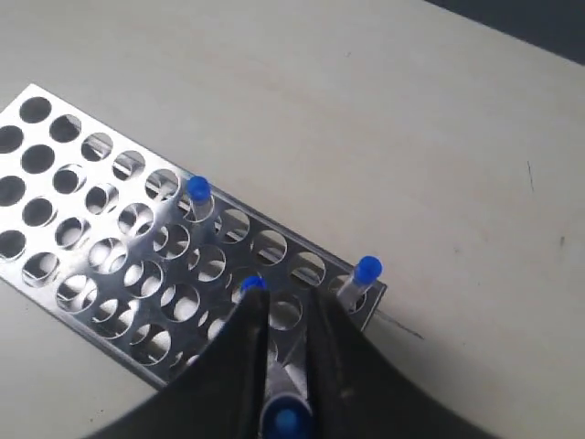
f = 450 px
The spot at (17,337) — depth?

12.8 inches

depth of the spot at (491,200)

14.3 inches

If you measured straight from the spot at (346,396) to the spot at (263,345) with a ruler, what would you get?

1.1 inches

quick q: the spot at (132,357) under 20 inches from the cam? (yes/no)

Yes

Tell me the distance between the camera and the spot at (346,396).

2.8 inches

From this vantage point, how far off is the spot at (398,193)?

14.4 inches

